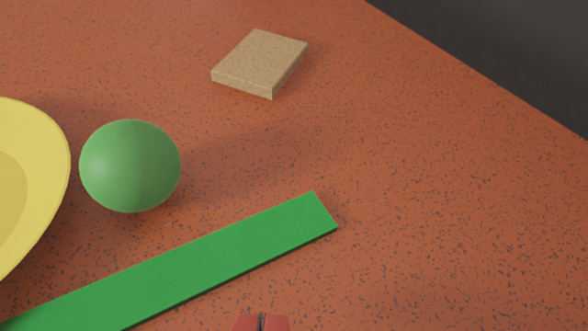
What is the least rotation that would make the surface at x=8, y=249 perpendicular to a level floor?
59 degrees
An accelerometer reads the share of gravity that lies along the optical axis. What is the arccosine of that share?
41 degrees
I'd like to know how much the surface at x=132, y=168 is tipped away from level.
49 degrees
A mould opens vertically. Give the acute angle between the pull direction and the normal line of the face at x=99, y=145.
24 degrees
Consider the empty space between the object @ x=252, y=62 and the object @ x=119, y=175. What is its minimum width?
0.069 meters
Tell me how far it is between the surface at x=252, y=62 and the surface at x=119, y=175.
0.123 meters
